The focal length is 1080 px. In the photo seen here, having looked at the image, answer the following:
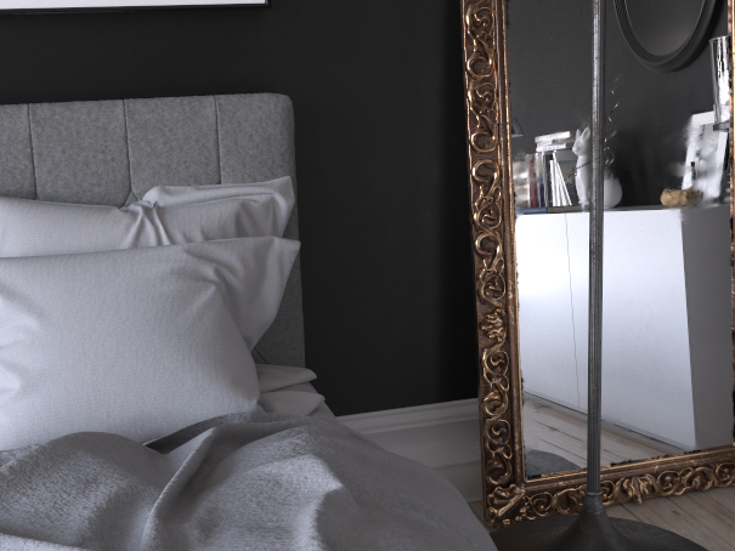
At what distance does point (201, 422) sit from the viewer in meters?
2.24

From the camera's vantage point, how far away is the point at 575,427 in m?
3.24

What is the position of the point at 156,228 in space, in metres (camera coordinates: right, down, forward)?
(-0.51, -0.11, 2.61)

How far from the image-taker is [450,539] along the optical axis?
1.84 meters

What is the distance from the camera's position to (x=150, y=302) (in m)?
2.30

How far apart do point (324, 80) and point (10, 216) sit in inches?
37.3

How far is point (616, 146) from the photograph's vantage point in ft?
10.4

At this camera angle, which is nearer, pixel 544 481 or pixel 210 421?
pixel 210 421

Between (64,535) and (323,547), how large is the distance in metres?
0.44

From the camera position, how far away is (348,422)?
324cm

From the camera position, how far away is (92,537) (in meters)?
1.73

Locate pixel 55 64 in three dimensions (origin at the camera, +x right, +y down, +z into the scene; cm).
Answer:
(-81, -55, 282)

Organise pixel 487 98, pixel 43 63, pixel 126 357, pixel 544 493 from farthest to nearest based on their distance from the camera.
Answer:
1. pixel 544 493
2. pixel 487 98
3. pixel 43 63
4. pixel 126 357

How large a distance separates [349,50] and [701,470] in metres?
1.69

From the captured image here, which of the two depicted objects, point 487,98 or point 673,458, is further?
point 673,458

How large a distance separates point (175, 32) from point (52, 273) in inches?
34.2

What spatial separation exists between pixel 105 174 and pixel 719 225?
6.02ft

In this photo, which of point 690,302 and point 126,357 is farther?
point 690,302

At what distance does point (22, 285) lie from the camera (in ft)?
7.53

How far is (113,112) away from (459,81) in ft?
3.28

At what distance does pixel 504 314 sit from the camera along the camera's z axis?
10.2ft

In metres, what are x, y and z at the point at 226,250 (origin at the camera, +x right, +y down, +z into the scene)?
(-0.32, -0.06, 2.49)

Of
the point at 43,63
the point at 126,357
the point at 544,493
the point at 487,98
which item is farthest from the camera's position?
the point at 544,493
